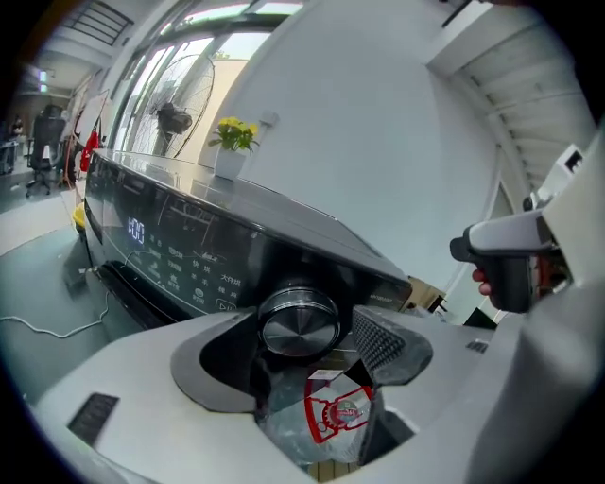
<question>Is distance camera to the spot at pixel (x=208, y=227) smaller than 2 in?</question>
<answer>no</answer>
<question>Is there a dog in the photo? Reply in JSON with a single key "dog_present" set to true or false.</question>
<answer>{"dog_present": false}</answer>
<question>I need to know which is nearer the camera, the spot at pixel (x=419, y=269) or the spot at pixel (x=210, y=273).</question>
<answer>spot at pixel (x=210, y=273)</answer>
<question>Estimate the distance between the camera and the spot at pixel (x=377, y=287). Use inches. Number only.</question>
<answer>4.5</answer>
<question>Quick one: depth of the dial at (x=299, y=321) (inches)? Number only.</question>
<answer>4.1</answer>
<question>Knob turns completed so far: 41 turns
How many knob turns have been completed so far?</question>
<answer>41 turns have been completed so far.</answer>
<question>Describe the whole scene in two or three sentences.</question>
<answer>A gripper's two dark jaws are positioned around a round knob on a black appliance with a glossy front panel. A small pot of yellow flowers sits on top of the appliance, with a fan and large windows behind it. An office chair is visible in the background on the left, and another pale device with a dark handle is on the right.</answer>
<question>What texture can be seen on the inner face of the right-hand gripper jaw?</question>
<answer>It has a grid of small raised bumps.</answer>
